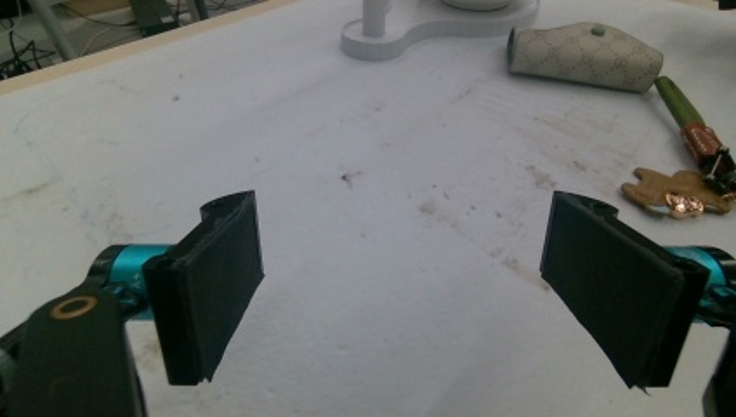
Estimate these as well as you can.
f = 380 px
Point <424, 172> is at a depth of 226mm.
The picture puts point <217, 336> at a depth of 79mm.
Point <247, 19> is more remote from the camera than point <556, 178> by 155mm.
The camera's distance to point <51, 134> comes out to 245mm.
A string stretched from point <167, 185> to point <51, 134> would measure 104mm.
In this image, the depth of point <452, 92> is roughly 290mm.
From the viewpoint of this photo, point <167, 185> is 214mm away.
